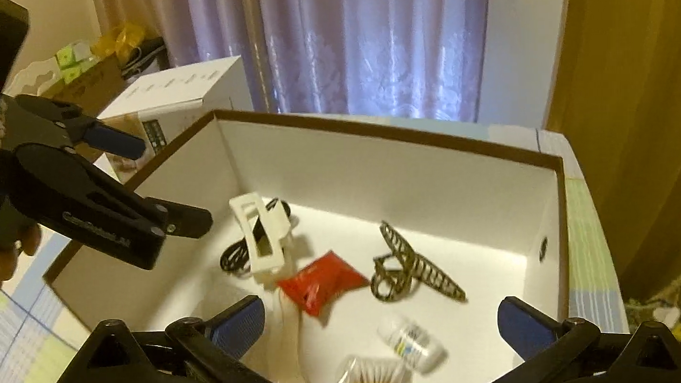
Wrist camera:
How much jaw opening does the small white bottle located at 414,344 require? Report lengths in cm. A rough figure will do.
Around 3 centimetres
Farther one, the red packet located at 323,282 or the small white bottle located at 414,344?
The red packet
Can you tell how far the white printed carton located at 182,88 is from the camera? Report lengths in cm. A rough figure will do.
Around 35 centimetres
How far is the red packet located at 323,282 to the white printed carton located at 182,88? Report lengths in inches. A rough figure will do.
Around 11 inches
